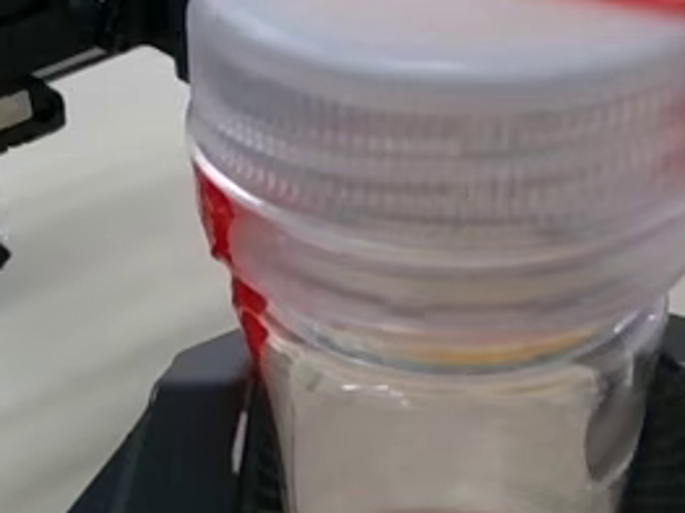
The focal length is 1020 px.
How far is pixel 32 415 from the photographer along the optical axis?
12.70 inches

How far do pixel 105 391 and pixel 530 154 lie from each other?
11.40 inches

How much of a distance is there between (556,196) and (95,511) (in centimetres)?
3.6

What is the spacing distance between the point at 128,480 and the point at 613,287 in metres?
0.034

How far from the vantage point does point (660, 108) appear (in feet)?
0.200

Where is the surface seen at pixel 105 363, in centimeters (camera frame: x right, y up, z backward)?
(-7.9, -3.5, -34.3)

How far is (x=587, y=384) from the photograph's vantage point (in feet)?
0.239

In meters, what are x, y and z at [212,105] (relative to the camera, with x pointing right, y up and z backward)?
(-0.009, 0.010, -0.068)

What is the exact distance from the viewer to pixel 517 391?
7.1cm

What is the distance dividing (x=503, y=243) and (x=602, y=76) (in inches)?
0.44

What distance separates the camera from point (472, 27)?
2.44 inches

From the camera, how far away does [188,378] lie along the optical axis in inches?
3.05

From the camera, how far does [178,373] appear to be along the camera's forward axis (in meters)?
0.078

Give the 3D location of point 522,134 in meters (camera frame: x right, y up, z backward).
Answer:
(0.010, 0.007, -0.058)

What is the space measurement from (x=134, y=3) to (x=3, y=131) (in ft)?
0.136

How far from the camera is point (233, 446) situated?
7.0cm

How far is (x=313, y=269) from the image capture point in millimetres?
67
